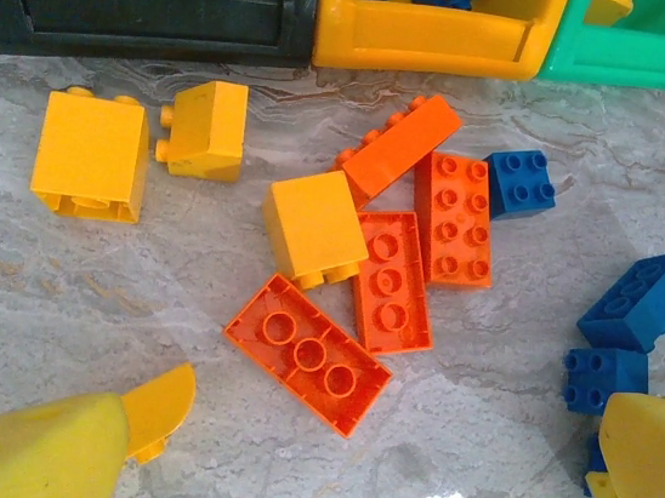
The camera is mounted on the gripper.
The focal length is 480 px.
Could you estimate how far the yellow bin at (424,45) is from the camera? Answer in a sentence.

The z-distance from the camera to the yellow bin at (424,45) is 21.6 centimetres.

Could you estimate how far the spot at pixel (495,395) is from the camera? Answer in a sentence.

The z-distance from the camera to the spot at pixel (495,395) is 22.9 centimetres.

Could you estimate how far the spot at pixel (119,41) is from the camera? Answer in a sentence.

The z-distance from the camera to the spot at pixel (119,41) is 18.4 centimetres.

